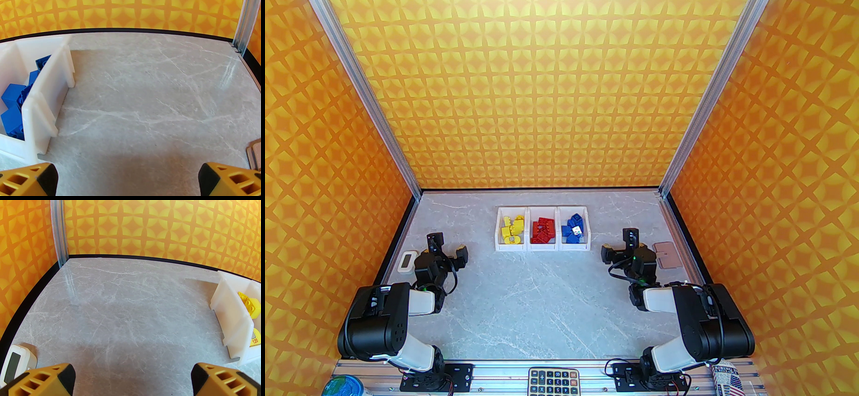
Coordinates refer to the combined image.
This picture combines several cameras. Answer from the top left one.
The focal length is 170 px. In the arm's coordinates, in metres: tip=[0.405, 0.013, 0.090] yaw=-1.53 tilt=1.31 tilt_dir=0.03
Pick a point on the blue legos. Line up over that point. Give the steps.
Blue legos: at (16, 102)
Spot straight below the gripper: (125, 195)
Error right in the picture ≈ -0.151 m
Error up in the picture ≈ 0.099 m
Picture right, in the arm's axes = (cos(yaw), sin(yaw)) = (cos(-1.53), sin(-1.53)) = (0.041, -0.999)
Picture up, in the arm's axes = (-sin(yaw), cos(yaw)) = (0.999, 0.041)
Move = error right · picture right + error up · picture up = -0.151 · (0.041, -0.999) + 0.099 · (0.999, 0.041) = (0.093, 0.155) m
Goal = tip + move = (0.405, 0.013) + (0.093, 0.155) = (0.498, 0.168) m
Distance to move = √(0.093² + 0.155²) = 0.181 m
Lined up already (within 0.02 m)? 0.181 ≥ 0.02, so no
